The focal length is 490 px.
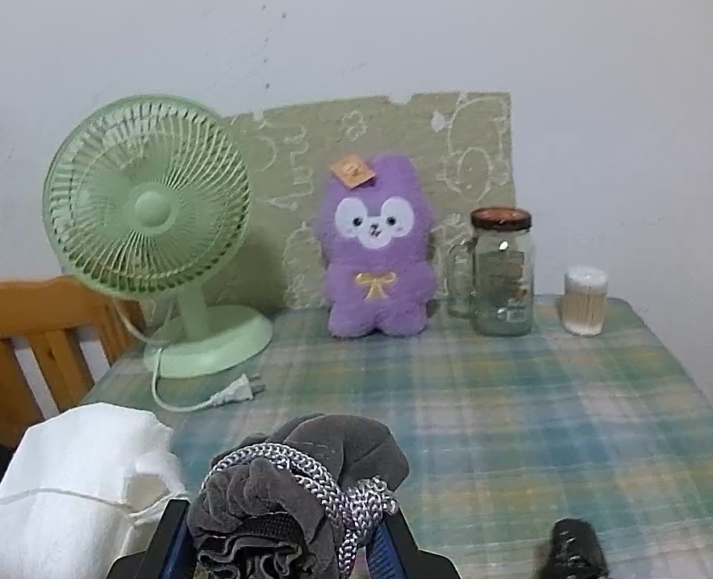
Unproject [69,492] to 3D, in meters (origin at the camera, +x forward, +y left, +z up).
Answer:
(0.108, 0.077, -0.052)

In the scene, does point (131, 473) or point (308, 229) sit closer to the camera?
point (131, 473)

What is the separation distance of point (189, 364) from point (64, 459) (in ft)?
1.498

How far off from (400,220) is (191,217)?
23.8 cm

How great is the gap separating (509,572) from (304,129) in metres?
0.547

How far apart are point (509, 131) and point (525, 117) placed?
0.031 metres

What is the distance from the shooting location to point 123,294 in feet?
1.573

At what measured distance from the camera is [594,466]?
353 mm

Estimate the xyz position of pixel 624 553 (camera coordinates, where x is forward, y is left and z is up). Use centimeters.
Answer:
(26.8, -19.3, -16.6)

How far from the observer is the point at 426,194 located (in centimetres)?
64.1

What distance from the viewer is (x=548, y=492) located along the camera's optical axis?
33.5 cm

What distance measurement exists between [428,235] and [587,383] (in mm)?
254

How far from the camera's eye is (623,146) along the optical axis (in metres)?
0.594

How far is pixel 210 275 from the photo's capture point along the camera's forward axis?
1.699 ft

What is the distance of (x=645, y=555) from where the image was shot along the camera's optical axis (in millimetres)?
263

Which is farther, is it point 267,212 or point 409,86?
point 267,212

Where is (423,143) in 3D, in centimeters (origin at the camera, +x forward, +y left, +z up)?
(61.8, -8.9, 19.0)

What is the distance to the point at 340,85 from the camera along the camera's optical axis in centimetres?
59.6

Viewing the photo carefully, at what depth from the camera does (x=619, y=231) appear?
24.96 inches

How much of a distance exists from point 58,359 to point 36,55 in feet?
1.694

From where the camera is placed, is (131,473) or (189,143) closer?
(131,473)

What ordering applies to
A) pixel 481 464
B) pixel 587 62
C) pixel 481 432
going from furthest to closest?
1. pixel 587 62
2. pixel 481 432
3. pixel 481 464

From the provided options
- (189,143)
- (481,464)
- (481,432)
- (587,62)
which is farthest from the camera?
(587,62)
